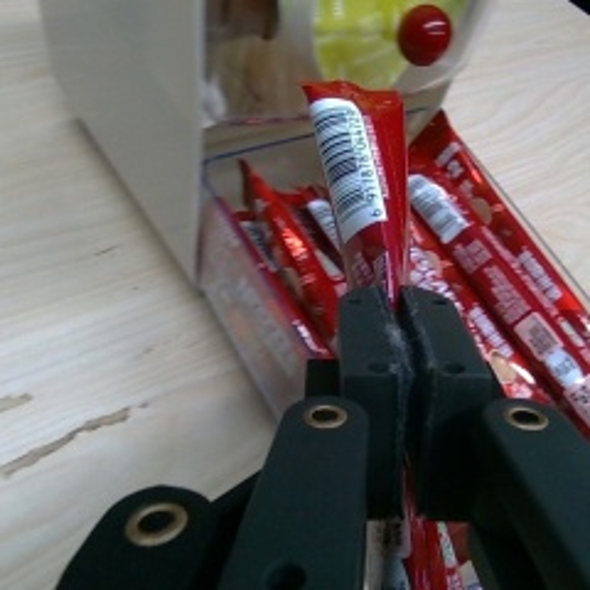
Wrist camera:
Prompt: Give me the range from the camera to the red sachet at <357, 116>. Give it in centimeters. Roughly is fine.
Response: 12 cm or so.

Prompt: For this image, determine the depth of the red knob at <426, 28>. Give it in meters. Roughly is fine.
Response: Depth: 0.16 m.

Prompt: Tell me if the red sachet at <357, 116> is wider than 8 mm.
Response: Yes.

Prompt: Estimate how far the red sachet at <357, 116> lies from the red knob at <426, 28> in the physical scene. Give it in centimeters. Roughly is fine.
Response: About 6 cm.

